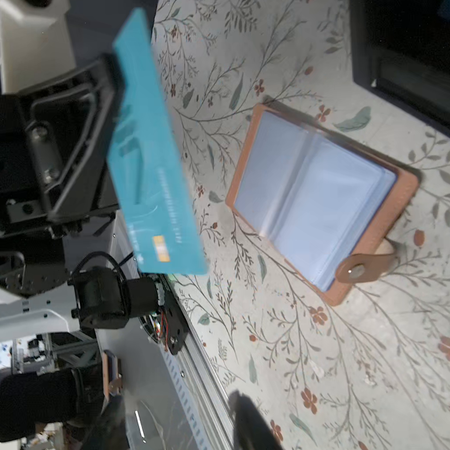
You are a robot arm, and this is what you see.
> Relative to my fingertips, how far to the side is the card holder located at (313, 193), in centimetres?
10.3 cm to the right
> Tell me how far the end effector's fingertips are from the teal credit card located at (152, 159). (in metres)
0.084 m
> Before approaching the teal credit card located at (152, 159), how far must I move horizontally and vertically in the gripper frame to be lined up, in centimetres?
1.3 cm to the left, then 6.5 cm up
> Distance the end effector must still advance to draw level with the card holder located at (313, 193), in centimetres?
16.8 cm
